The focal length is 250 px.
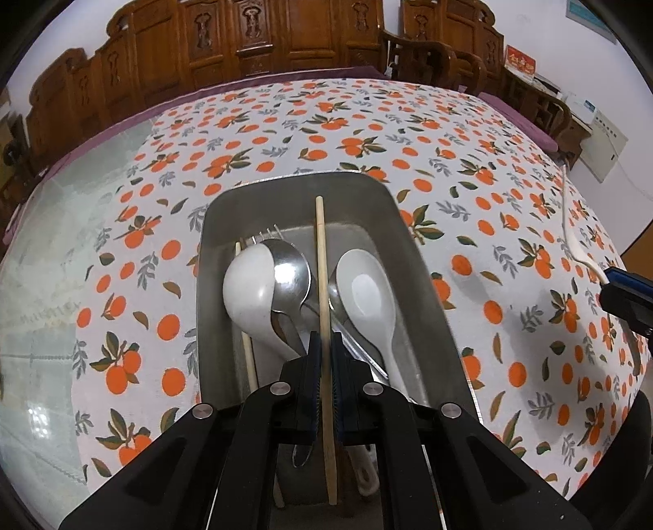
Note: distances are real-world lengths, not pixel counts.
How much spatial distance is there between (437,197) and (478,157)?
0.515 ft

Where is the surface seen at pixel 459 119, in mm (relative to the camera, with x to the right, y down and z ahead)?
(261, -309, 367)

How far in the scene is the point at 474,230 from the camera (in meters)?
0.21

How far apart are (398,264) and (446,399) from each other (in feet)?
0.30

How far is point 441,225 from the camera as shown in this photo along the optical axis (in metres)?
0.21

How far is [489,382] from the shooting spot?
0.14m

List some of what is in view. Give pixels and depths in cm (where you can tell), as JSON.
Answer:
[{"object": "tablecloth", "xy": [367, 122], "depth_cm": 31.7}, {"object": "steel spoon", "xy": [289, 273], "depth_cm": 15.9}, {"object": "metal tray", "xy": [407, 272], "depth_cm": 15.1}, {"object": "bare glass tabletop", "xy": [36, 326]}]

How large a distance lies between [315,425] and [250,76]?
123.6 cm

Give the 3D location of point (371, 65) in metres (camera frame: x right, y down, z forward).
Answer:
(0.211, -0.993, 0.844)

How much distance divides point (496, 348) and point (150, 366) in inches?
10.35

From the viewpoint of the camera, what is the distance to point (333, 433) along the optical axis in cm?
10.8

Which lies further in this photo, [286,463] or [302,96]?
[302,96]

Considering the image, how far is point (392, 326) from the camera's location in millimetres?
154

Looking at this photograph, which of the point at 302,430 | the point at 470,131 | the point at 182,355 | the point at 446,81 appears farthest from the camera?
the point at 446,81

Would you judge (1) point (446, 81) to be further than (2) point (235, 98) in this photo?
Yes

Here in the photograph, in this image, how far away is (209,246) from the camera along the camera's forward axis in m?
0.14

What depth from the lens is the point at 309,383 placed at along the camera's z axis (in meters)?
0.08

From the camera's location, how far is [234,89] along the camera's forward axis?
0.71 m
